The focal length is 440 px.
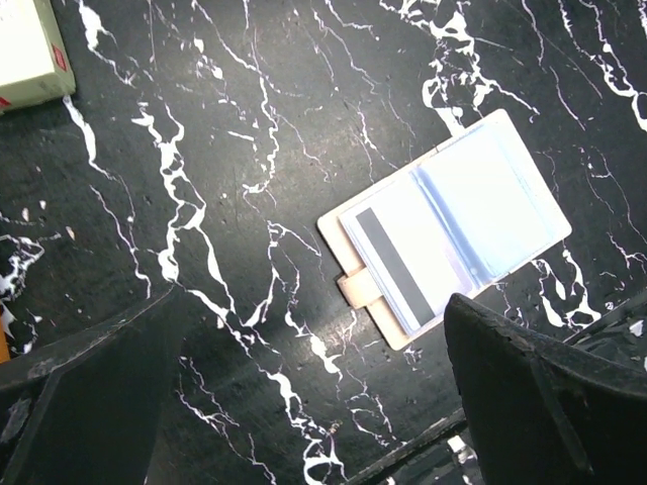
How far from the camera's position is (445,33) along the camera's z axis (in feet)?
1.032

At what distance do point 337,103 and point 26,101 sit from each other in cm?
19.3

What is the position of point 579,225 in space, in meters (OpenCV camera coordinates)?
(0.191, -0.012, 0.326)

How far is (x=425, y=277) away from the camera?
0.963ft

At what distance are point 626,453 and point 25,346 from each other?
30.6 centimetres

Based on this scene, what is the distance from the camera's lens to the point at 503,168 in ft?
1.011

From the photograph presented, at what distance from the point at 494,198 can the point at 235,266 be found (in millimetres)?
184

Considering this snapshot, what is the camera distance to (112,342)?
9.8 centimetres

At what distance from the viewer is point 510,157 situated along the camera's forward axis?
0.310m

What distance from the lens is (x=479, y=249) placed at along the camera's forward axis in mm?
303

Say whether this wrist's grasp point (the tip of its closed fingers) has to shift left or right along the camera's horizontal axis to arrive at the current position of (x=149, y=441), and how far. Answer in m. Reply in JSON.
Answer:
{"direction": "left", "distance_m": 0.044}

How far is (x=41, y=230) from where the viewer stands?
26.8 centimetres

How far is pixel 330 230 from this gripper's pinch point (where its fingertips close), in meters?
0.147

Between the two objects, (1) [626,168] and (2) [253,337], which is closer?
(2) [253,337]

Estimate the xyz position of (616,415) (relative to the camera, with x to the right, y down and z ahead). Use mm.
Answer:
(43, 26, 64)

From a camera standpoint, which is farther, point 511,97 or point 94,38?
point 511,97

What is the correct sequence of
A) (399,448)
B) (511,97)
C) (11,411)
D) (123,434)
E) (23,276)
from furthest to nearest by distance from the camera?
(511,97), (399,448), (23,276), (123,434), (11,411)

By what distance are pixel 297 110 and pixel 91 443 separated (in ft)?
0.810

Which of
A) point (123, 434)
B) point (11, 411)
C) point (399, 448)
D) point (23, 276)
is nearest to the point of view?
point (11, 411)

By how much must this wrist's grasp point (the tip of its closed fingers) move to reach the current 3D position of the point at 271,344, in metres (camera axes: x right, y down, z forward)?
(-0.030, 0.048, 0.138)

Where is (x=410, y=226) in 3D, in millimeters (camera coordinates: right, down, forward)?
(59, -10, 294)

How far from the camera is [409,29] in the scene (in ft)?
1.019

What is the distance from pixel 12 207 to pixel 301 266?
0.184 meters

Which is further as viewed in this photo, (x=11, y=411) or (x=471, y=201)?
(x=471, y=201)

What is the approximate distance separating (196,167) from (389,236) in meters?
0.135

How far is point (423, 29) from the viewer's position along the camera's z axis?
31.2 cm

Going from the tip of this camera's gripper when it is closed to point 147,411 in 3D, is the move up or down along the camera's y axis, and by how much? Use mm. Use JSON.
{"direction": "down", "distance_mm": 27}
